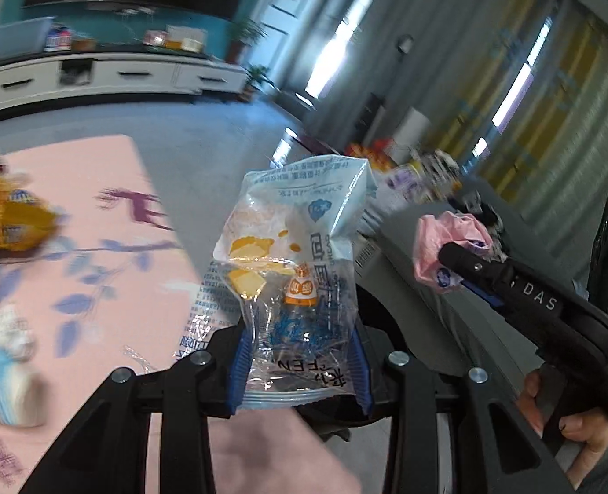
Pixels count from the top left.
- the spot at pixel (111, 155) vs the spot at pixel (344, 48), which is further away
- The spot at pixel (344, 48) is the farther one.
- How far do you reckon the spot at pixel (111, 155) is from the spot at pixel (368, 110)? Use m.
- Looks like 1.65 m.
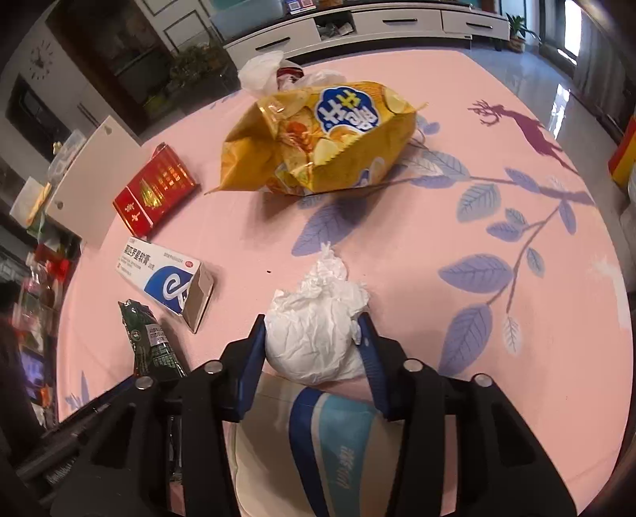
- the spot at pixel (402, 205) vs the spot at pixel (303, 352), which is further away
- The spot at pixel (402, 205) is the farther one.
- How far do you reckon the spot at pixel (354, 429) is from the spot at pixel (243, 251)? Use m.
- Looks like 0.14 m.
